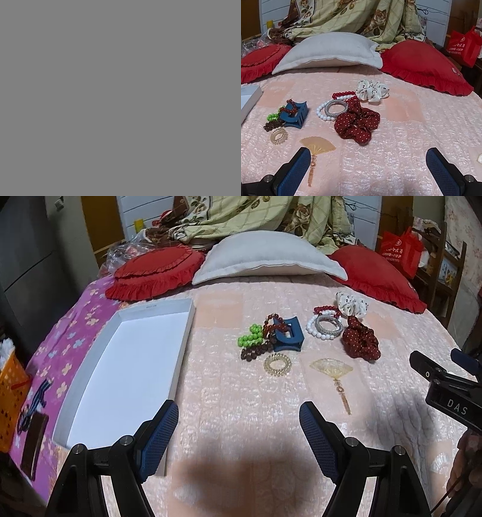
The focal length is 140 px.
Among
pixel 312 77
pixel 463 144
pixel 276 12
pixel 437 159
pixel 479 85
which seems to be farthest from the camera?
pixel 276 12

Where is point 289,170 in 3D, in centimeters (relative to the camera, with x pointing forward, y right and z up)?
(7.1, -4.8, -4.6)

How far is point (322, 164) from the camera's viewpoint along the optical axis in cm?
21.3

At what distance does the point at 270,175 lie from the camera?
0.201 feet

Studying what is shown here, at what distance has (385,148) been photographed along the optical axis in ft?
0.81

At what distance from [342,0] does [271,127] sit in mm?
920

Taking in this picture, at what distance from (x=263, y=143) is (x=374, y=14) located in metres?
0.96

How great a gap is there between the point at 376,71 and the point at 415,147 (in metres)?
0.32

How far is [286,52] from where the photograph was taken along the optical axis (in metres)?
0.55

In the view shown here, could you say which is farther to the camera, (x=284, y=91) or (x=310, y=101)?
(x=284, y=91)

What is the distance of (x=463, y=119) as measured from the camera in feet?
1.03

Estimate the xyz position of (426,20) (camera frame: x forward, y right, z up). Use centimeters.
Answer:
(96.6, 56.0, 69.8)

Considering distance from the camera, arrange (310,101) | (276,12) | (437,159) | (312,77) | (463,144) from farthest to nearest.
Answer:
(276,12) → (312,77) → (310,101) → (463,144) → (437,159)

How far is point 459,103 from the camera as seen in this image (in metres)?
0.37

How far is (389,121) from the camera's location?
30.3cm

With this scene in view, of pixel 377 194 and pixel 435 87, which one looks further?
pixel 435 87

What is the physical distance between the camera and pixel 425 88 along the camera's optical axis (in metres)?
0.43

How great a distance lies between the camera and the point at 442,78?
0.42 meters

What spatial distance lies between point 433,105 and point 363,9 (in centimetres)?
73.6

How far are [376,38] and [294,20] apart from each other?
2.232 ft

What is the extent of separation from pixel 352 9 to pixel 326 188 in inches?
38.19

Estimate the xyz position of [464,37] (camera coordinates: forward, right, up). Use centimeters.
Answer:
(83.5, 85.7, 53.8)

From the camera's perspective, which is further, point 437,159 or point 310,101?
point 310,101
